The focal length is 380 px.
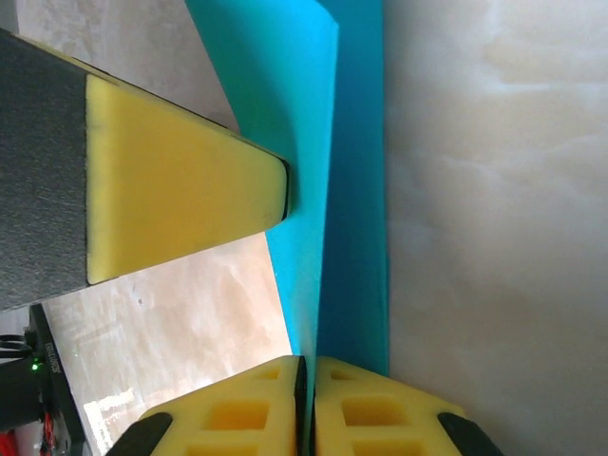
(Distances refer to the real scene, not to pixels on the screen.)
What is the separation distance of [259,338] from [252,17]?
95 millimetres

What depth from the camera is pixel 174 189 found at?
6.7 centimetres

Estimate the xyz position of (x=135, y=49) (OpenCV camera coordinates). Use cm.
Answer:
(-8.2, -8.9, 18.0)

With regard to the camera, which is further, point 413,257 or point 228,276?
point 228,276

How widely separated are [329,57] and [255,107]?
0.119 ft

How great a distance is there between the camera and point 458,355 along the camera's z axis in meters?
0.072

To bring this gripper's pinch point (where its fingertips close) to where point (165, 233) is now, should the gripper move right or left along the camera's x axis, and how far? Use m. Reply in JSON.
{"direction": "left", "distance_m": 0.026}

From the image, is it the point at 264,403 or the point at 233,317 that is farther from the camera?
the point at 233,317

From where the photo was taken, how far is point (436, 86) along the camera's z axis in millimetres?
72

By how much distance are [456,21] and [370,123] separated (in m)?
0.024

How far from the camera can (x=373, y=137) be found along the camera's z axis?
79 mm

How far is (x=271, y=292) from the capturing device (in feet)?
0.371

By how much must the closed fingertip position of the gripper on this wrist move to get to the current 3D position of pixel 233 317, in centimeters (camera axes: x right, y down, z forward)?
(-2.5, -0.6, 3.6)

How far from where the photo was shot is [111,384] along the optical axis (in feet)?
0.792

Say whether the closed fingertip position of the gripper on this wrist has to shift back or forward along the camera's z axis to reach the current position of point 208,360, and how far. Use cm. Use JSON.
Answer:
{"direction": "forward", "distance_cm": 5.1}

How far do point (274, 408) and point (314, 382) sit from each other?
0.011 m

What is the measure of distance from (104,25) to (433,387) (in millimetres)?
246

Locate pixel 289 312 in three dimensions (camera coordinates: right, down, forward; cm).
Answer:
(-0.4, 2.2, 10.4)

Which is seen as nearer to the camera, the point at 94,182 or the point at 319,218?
the point at 94,182

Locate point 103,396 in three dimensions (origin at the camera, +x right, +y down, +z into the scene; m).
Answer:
(-0.140, 0.115, 0.258)

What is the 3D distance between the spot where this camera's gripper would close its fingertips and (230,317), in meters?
0.047

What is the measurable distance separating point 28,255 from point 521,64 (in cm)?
8.5

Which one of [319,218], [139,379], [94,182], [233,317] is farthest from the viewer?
[139,379]

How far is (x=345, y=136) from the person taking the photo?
0.079 metres

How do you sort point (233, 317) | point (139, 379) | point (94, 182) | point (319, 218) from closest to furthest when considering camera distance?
point (94, 182) < point (319, 218) < point (233, 317) < point (139, 379)

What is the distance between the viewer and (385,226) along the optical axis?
0.265 feet

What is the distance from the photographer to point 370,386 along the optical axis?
0.239 ft
